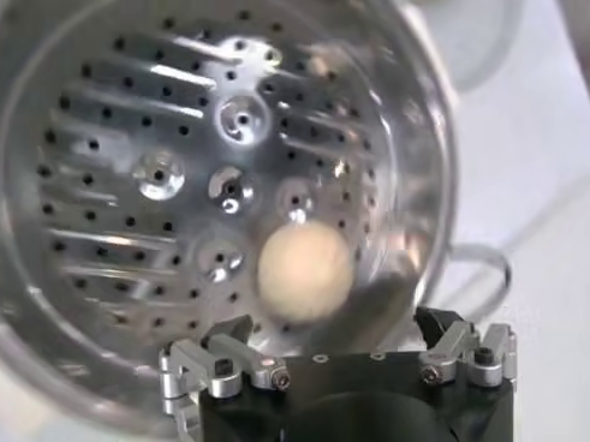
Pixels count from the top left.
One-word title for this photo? Kitchenware
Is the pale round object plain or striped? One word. Plain
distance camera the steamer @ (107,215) ~27.4 centimeters
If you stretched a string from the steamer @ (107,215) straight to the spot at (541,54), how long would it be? ~62.1 centimeters
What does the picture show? A robot gripper is positioned over a shiny metal pot with a perforated bottom holding a pale, round, bun-like object.
